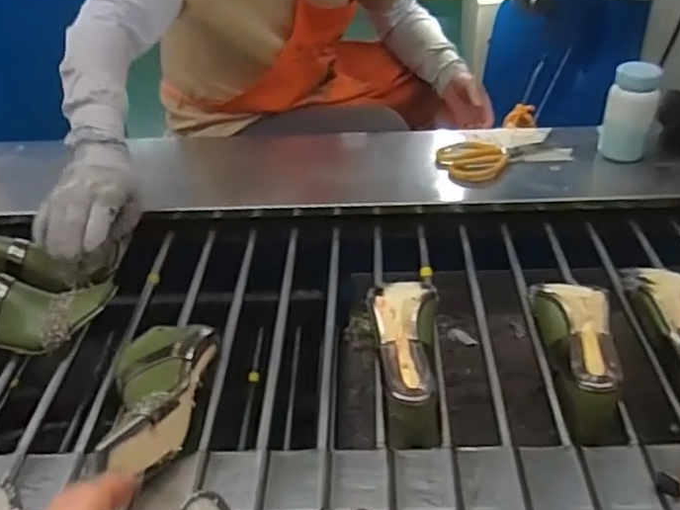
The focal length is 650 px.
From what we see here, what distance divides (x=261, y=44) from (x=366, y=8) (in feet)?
1.040

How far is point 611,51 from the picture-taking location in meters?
1.151

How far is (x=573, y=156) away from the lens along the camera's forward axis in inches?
40.78

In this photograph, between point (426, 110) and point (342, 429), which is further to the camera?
point (426, 110)

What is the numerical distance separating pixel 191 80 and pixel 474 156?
560mm

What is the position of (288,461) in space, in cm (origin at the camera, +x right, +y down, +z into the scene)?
(-5.3, 20.9, 66.2)

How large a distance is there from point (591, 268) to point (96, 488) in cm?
68.1

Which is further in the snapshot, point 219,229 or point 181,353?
point 219,229

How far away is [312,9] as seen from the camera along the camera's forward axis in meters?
1.142

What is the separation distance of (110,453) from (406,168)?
110.7 centimetres

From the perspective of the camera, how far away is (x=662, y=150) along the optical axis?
102.4 cm

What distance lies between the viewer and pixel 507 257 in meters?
0.918

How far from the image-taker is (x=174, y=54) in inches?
47.88

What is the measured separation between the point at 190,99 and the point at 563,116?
2.340 feet

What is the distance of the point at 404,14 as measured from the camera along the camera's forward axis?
1.309 meters

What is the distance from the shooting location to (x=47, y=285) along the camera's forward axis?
0.851m

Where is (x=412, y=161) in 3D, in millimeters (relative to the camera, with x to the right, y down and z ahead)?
(176, -226, 1562)

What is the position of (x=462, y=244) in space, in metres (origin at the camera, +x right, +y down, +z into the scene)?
(0.176, -0.015, 0.934)

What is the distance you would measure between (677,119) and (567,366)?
534 millimetres

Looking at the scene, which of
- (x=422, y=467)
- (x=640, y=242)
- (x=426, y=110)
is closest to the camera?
(x=422, y=467)

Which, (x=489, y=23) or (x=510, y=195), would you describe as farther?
(x=489, y=23)

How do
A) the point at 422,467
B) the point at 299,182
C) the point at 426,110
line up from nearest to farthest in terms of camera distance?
1. the point at 422,467
2. the point at 299,182
3. the point at 426,110

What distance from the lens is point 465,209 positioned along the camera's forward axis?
988 millimetres
